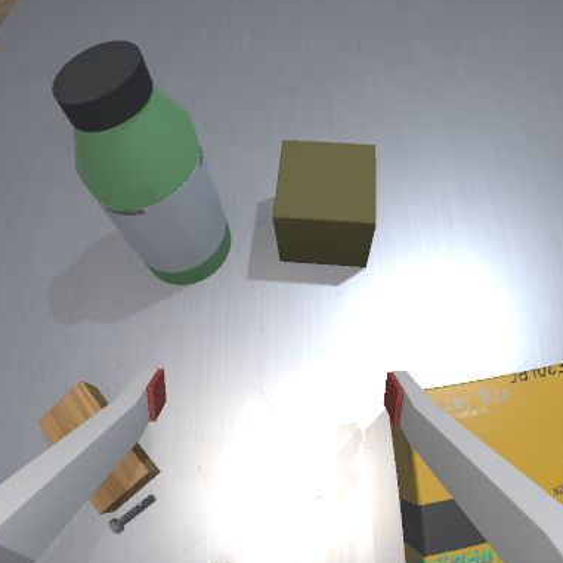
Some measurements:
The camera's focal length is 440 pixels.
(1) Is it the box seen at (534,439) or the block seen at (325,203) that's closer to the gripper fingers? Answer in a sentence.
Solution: Weighing the box seen at (534,439) against the block seen at (325,203), the one closer to the hand is the block.
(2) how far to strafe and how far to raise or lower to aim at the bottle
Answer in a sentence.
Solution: Relative to where the gripper currently aims, the bottle lies 0.043 m to the left and 0.075 m up.
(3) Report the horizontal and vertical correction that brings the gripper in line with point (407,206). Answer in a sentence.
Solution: The horizontal and vertical correction to target point (407,206) is 0.068 m to the right and 0.060 m up.
